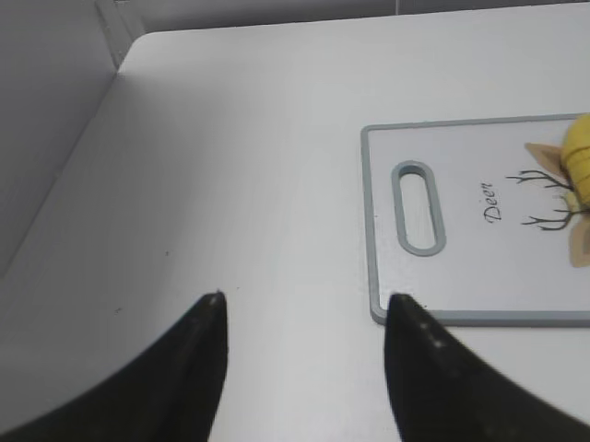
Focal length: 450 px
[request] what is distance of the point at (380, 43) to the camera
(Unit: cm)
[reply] That's 58.5 centimetres.
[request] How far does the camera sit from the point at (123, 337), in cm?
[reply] Looks like 36.5 centimetres.
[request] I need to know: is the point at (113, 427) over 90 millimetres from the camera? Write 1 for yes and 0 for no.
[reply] 0
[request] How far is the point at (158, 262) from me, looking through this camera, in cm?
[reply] Roughly 40.7 centimetres.
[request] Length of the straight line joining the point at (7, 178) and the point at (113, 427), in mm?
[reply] roughly 440 millimetres
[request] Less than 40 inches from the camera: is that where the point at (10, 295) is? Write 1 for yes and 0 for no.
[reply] 1
